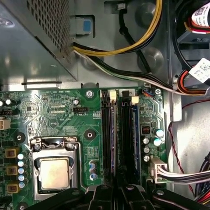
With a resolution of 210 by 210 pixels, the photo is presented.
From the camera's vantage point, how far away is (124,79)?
0.19 meters

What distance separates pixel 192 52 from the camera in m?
0.19

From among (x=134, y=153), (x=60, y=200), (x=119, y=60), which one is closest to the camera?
(x=60, y=200)

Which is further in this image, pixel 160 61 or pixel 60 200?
pixel 160 61

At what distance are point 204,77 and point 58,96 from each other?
13.5 centimetres

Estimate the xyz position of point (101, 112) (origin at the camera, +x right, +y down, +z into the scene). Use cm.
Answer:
(-0.3, 0.7, 17.8)

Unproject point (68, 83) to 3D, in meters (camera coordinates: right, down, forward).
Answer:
(-0.041, -0.023, 0.191)

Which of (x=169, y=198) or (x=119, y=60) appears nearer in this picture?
(x=169, y=198)

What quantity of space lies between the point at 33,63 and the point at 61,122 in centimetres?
8.8

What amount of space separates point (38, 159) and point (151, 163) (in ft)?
0.38

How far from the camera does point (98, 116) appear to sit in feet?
0.60

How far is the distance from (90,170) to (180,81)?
126mm

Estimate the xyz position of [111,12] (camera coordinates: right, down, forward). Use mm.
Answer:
(7, -105, 197)

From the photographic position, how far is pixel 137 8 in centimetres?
19.8

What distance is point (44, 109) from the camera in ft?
0.60

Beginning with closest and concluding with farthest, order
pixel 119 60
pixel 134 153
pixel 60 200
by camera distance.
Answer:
pixel 60 200 < pixel 134 153 < pixel 119 60

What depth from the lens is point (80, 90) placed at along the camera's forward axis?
7.28 inches

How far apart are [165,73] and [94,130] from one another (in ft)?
0.33

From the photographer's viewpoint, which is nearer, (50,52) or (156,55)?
(50,52)

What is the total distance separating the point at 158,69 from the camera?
197 millimetres

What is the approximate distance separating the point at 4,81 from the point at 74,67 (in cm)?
7.0

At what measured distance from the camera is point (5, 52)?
0.09 metres

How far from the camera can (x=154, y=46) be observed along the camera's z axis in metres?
0.20
